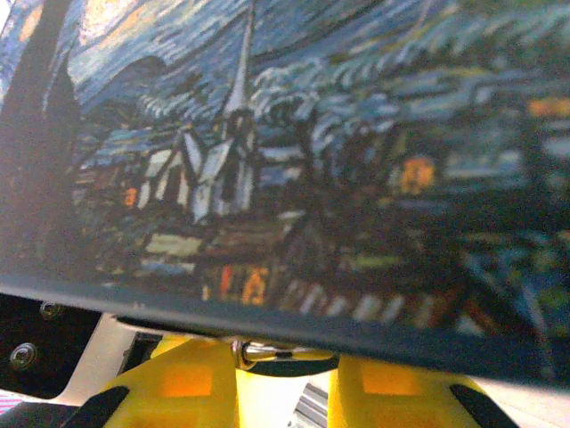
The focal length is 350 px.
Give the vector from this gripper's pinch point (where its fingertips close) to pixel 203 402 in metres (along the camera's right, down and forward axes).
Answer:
(-0.015, -0.003, -0.034)

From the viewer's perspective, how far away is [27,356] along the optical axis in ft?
0.42

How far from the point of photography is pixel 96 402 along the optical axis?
0.193ft

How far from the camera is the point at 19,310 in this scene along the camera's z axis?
0.12 meters

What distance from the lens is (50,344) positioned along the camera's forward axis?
0.13m

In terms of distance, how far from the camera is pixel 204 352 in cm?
7.6

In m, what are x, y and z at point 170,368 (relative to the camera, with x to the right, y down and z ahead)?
(-0.022, 0.031, 0.070)

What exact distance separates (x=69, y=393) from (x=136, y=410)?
0.362 ft

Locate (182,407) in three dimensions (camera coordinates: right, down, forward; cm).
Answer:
(-1.6, 3.2, 5.8)

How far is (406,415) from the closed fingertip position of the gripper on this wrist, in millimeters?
40

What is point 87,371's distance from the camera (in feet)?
0.47

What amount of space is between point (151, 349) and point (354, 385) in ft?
0.37

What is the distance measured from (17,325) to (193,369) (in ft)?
0.31

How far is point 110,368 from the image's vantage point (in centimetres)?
15.2

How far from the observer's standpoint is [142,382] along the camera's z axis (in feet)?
0.21

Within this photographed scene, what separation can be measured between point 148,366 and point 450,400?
0.06 meters

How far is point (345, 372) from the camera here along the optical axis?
6.7cm

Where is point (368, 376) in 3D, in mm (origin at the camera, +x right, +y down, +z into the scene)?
(17, 32, 68)

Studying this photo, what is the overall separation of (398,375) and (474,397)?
0.01m
